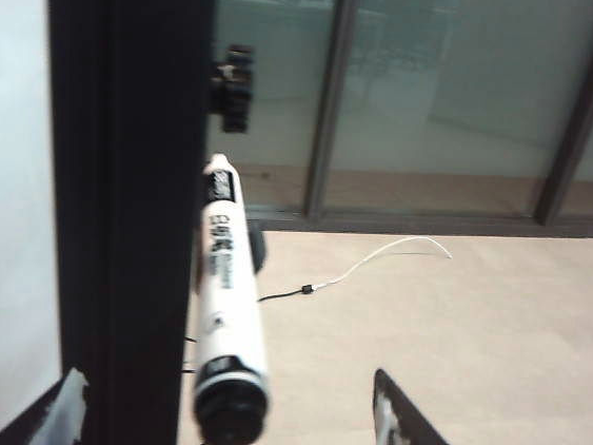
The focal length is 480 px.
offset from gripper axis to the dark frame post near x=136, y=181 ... 23mm left and 26mm up
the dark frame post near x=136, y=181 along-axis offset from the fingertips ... 32mm
